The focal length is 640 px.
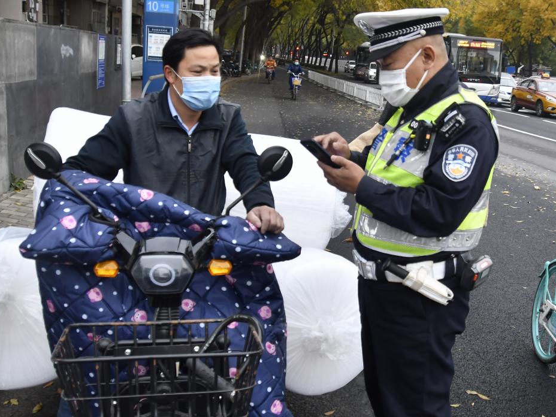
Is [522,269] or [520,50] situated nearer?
[522,269]

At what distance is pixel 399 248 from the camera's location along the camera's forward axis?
2.37 meters

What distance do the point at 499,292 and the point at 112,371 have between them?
14.1 ft

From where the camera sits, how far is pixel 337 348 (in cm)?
343

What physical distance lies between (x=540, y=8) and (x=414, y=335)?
47.2 meters

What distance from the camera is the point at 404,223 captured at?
87.1 inches

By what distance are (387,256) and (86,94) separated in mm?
9315

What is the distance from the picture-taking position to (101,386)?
6.09ft

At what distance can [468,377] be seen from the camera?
13.7 feet

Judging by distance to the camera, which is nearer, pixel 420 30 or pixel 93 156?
pixel 420 30

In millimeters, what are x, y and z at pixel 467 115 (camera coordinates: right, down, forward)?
(651, -321, 2213)

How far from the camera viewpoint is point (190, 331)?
1.87 m

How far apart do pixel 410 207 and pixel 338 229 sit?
2632 mm

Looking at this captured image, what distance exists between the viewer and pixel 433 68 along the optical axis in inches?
91.2

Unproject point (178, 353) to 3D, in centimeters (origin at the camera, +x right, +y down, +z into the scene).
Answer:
(-29, 42, 188)

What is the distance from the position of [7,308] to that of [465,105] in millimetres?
2408

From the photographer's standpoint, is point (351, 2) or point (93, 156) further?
point (351, 2)

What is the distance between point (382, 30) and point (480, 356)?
2891 mm

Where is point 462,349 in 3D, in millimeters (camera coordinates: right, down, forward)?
(1306, 1001, 4558)

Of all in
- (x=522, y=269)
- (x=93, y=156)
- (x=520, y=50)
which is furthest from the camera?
(x=520, y=50)

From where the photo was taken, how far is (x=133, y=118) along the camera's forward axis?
2.79 metres

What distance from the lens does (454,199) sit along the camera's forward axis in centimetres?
215

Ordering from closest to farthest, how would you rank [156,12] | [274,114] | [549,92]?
[156,12]
[274,114]
[549,92]
